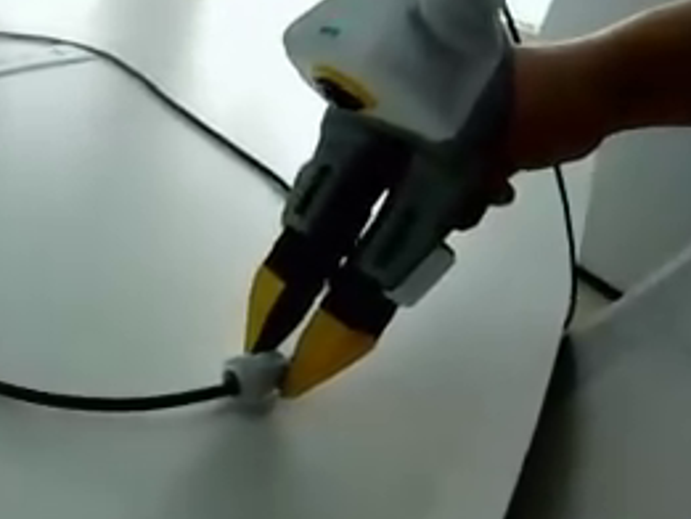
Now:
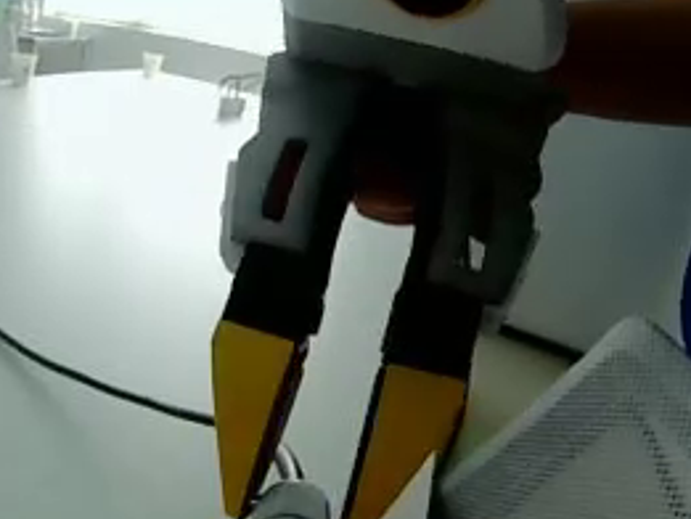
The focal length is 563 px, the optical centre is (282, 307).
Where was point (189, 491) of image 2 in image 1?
hidden
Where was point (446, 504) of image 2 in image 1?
[573, 350]
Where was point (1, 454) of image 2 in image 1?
[230, 230]
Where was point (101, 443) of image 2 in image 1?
hidden
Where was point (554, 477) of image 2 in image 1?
[661, 334]
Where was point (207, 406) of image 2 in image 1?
hidden
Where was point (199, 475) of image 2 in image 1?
hidden
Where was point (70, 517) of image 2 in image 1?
hidden
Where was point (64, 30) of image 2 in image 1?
out of view
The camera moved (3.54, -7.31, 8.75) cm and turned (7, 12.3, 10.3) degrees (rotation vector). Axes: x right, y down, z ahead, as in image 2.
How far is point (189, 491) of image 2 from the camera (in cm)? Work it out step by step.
In image 1: hidden, so can't triangulate
Depth ~ 29.4 cm
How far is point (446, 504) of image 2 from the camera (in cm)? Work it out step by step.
In image 1: (573, 350)
Lens distortion: too large to triangulate
Depth ~ 32.7 cm
